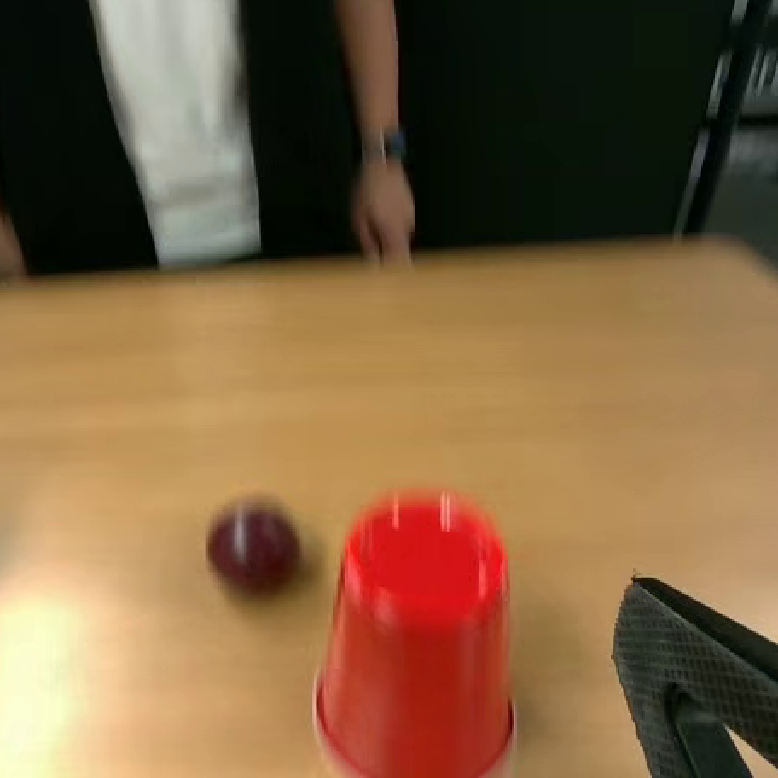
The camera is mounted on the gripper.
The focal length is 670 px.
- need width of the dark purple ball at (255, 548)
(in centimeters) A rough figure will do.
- 5 cm
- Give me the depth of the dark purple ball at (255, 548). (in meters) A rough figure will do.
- 0.36 m
